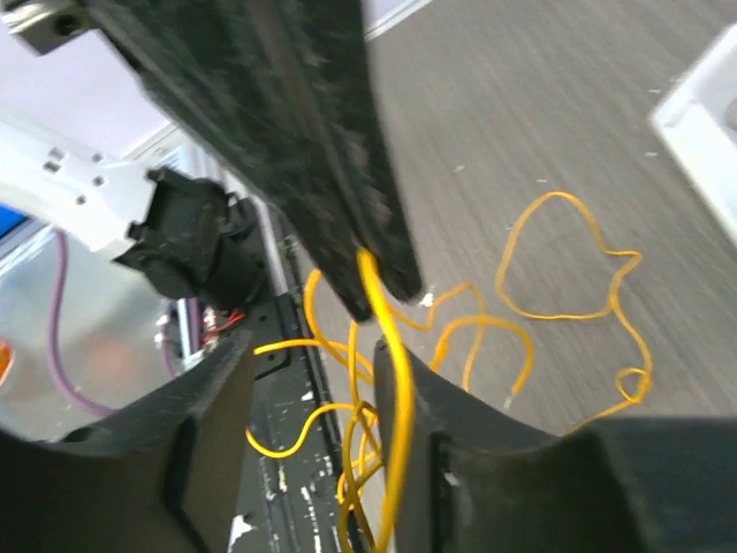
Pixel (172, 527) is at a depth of 2.4 in.
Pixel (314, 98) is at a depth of 2.8 in.
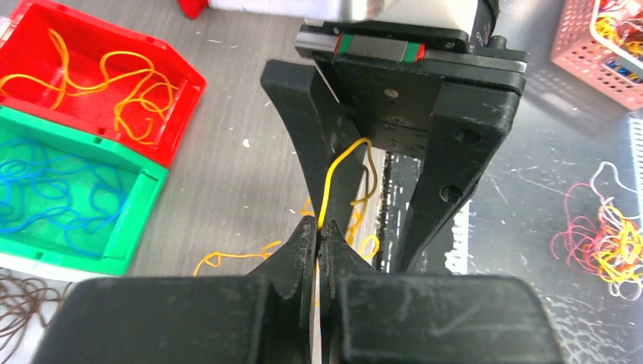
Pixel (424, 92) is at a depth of 4.4 in.
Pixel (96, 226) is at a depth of 14.2 in.
